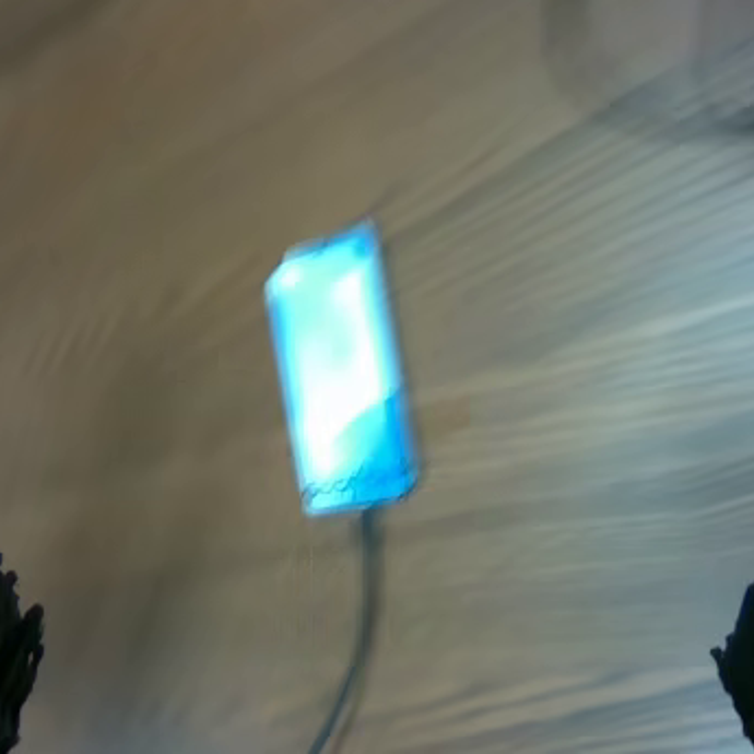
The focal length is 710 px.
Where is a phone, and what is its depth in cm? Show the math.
Location: (324, 291)
Edge pixels: (317, 241), (363, 507)
Size in the image = √((363 - 317)² + (507 - 241)²) = 270 px
Real size ≈ 16.7 cm
Depth = focal length · real size / size in the image = 710 · 16.7 / 270 = 43.9 cm
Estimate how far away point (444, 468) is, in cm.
40.0
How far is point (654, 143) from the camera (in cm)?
35.1
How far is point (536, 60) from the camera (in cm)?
38.3
